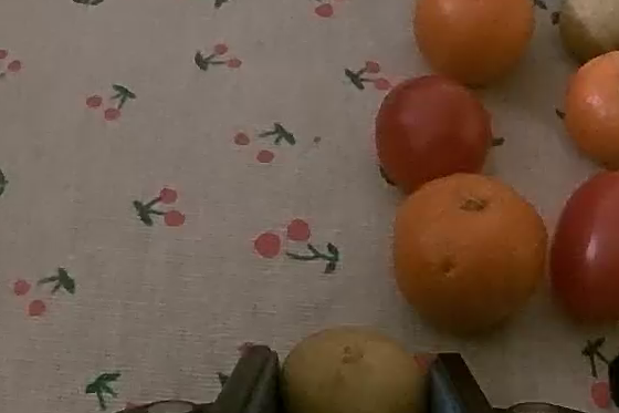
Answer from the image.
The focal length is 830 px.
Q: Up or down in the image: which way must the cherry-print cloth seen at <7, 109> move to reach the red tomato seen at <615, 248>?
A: down
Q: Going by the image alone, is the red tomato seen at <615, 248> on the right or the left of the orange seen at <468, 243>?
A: right
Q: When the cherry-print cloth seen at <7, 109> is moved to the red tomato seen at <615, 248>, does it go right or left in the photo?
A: right
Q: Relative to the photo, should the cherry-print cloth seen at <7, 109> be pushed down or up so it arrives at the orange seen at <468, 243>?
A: down
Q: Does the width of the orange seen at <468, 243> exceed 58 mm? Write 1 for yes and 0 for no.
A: 0
